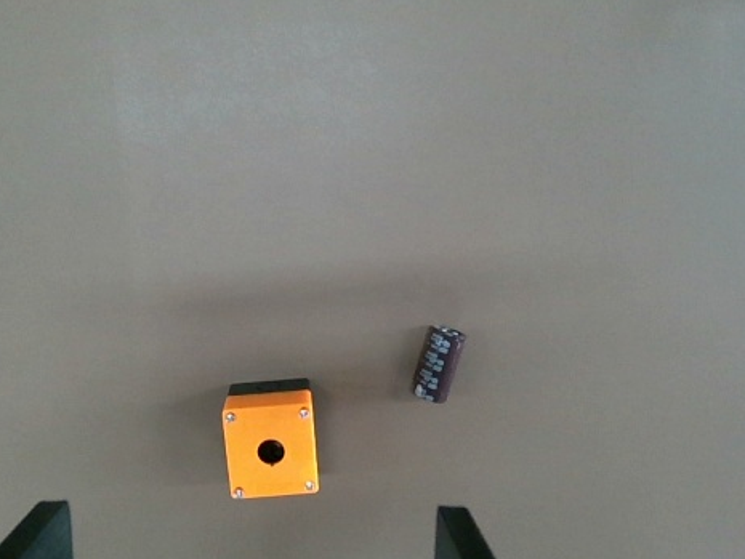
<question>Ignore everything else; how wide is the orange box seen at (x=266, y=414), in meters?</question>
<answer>It's about 0.072 meters across.</answer>
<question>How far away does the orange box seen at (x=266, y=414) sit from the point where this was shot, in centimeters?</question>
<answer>Close to 49.2 centimeters.</answer>
